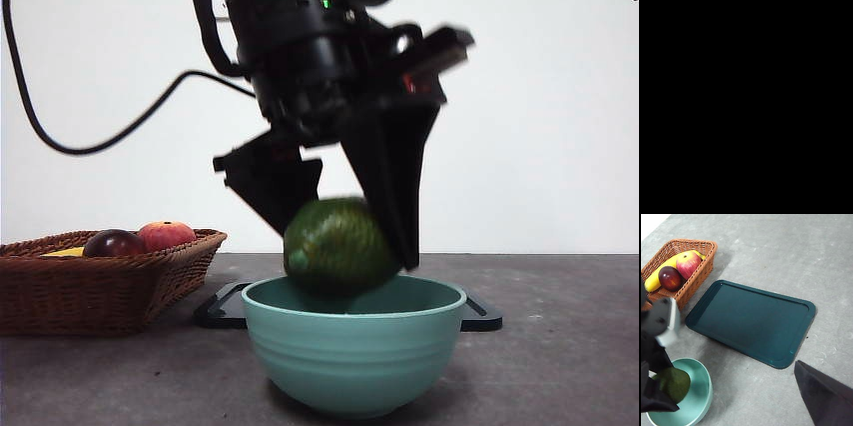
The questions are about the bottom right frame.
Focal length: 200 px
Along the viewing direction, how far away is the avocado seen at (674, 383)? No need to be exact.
27 centimetres
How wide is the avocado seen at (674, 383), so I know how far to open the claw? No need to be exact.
5 centimetres
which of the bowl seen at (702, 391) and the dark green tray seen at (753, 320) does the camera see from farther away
the dark green tray
